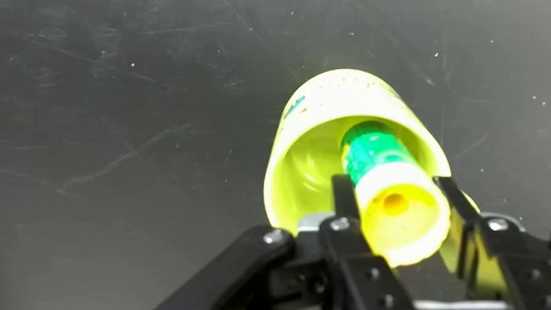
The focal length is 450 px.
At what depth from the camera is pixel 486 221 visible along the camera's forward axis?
0.407 ft

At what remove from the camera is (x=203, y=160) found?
310mm

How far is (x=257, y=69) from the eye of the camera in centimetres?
28.4

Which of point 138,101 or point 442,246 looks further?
point 138,101

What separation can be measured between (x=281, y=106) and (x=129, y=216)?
13.6cm

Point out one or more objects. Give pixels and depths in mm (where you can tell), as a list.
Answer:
- table (100, 104): 301 mm
- yellow-green mug (342, 101)
- paper glue (394, 193): 162 mm

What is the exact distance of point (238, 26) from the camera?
0.275 metres

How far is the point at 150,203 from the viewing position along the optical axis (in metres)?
0.326

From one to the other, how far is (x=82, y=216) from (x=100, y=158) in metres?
0.048

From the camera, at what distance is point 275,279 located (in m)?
0.114

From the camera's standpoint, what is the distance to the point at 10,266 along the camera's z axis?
1.161 feet

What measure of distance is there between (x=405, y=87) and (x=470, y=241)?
170 millimetres

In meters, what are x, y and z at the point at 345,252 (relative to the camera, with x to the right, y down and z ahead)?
(0.017, 0.024, 0.111)

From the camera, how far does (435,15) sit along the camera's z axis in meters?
0.263

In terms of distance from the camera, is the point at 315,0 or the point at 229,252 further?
the point at 315,0

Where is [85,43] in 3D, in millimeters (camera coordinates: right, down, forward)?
(-115, -68, 287)

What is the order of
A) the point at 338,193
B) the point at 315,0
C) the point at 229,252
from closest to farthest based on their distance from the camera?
the point at 229,252 → the point at 338,193 → the point at 315,0

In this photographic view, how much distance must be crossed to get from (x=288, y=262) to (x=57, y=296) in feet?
1.011
